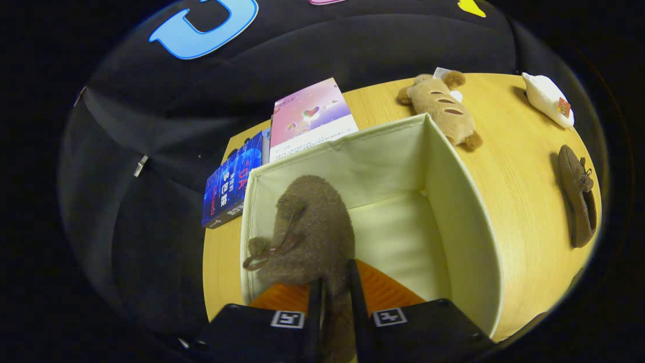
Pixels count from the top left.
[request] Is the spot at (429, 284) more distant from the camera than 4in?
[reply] yes
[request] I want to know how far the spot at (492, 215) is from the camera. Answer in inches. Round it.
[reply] 8
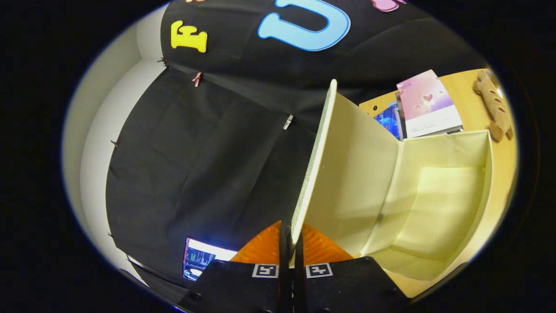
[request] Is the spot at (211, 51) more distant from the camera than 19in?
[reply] yes
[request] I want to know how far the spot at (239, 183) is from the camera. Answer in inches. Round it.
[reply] 34
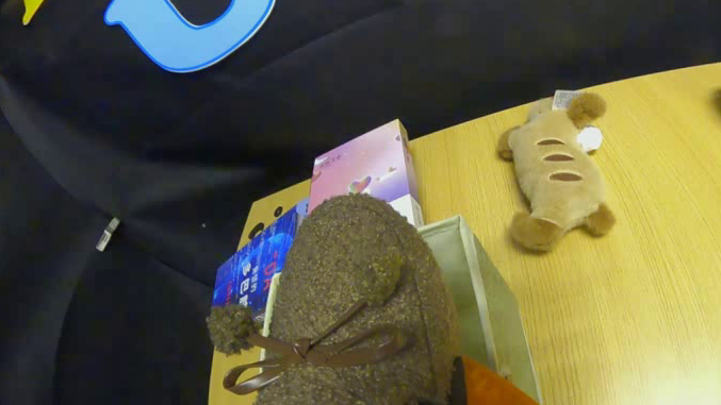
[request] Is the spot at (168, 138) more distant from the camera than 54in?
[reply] no
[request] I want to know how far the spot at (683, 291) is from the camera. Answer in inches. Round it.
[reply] 9
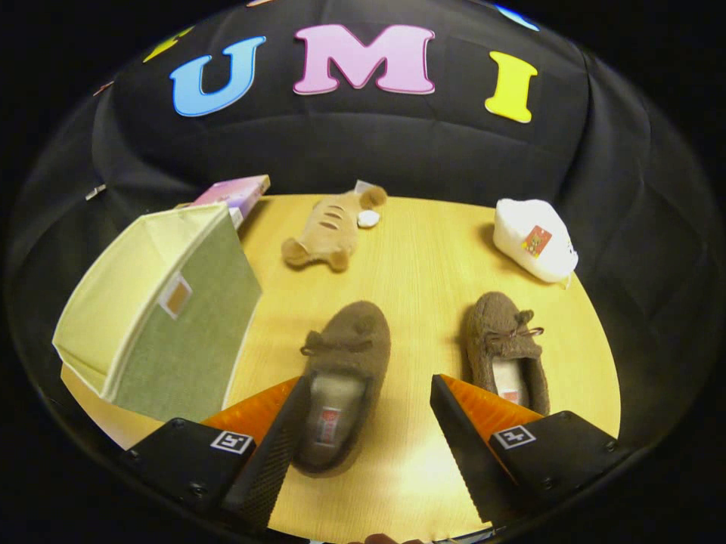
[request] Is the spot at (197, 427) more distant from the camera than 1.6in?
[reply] yes
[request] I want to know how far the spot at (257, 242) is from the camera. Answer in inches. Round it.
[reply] 19
